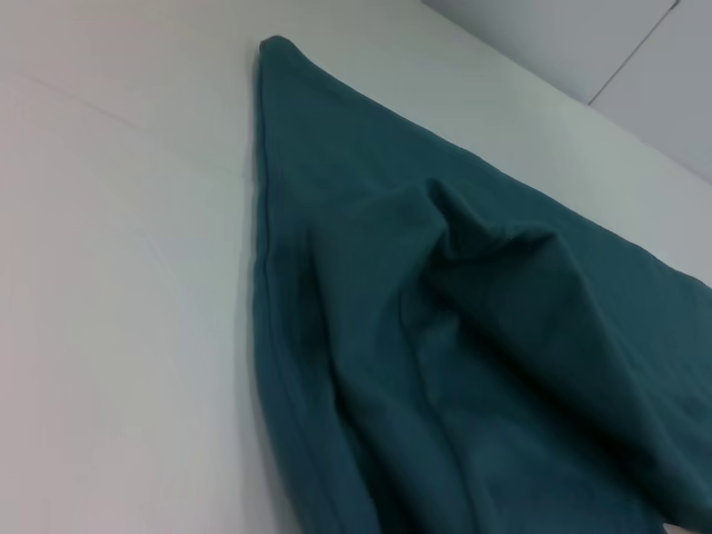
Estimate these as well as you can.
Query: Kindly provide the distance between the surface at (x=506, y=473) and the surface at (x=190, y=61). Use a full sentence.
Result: The vector from the surface at (x=506, y=473) to the surface at (x=190, y=61) has a length of 271 mm.
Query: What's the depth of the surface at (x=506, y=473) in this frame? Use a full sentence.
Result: From the lens, the surface at (x=506, y=473) is about 268 mm away.
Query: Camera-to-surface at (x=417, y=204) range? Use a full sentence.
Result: In this image, the depth of the surface at (x=417, y=204) is roughly 286 mm.
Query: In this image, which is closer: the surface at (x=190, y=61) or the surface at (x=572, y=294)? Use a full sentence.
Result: Of the surface at (x=190, y=61) and the surface at (x=572, y=294), nearest the camera position is the surface at (x=572, y=294).
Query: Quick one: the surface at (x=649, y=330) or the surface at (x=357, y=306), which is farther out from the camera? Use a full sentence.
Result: In terms of distance to the camera, between the surface at (x=357, y=306) and the surface at (x=649, y=330) the larger belongs to the surface at (x=649, y=330).
